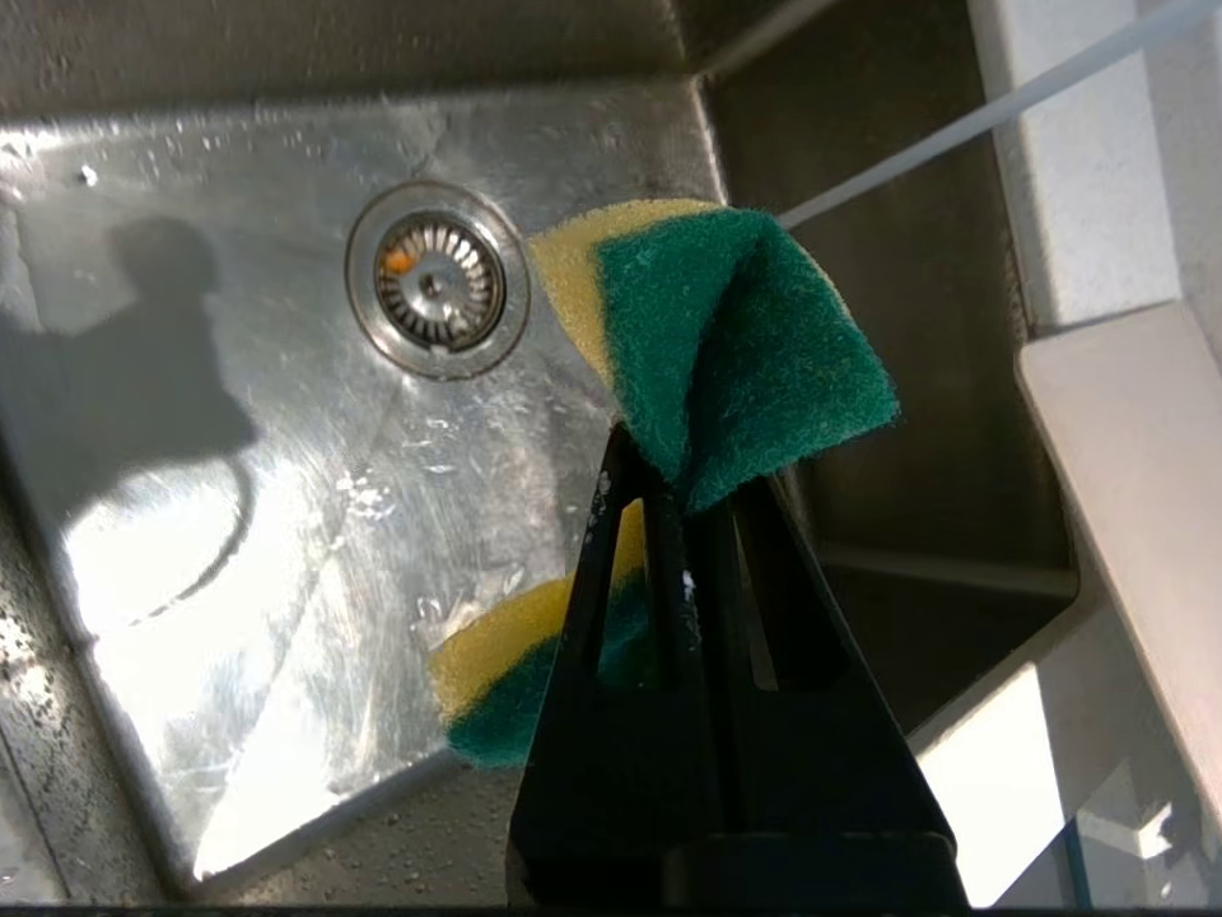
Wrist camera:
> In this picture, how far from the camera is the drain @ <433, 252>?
Approximately 0.500 m.
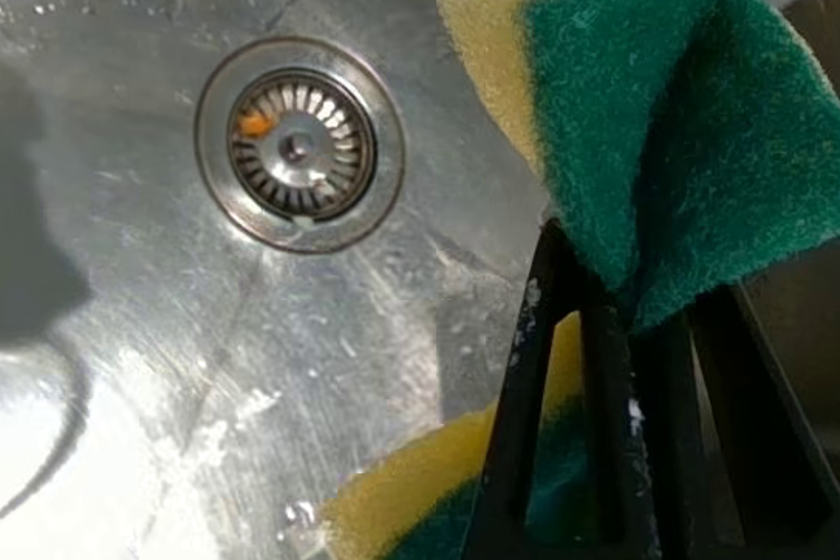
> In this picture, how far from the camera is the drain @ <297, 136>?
Approximately 0.548 m.
